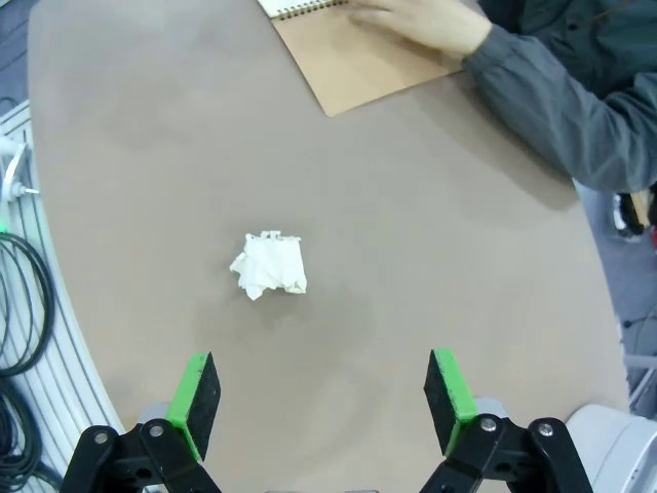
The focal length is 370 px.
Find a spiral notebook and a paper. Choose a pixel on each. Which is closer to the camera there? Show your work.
Spiral notebook: at (352, 66), depth ≈ 37.1 cm
Paper: at (270, 264), depth ≈ 32.2 cm
Comparison: 32.2 < 37.1
Closer: paper
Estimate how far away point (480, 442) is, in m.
0.080
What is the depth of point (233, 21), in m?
0.359
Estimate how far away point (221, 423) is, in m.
0.323
